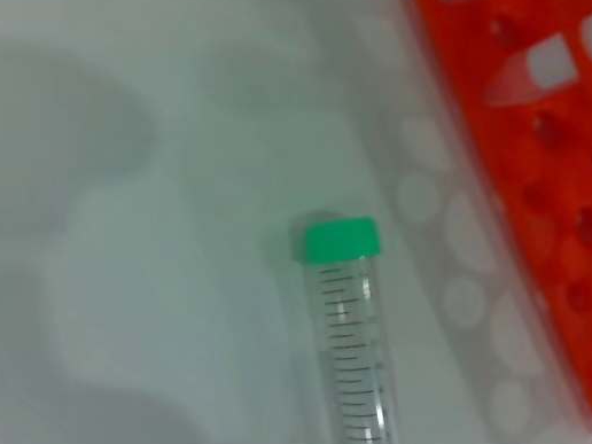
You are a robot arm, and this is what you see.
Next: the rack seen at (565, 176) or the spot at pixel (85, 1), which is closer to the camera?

the spot at pixel (85, 1)

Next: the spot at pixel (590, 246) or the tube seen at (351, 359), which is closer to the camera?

the tube seen at (351, 359)

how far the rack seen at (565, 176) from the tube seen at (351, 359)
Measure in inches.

4.1 in

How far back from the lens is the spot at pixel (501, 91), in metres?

0.224 m

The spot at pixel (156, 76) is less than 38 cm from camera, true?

yes

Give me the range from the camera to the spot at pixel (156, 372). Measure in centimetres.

18.3 cm

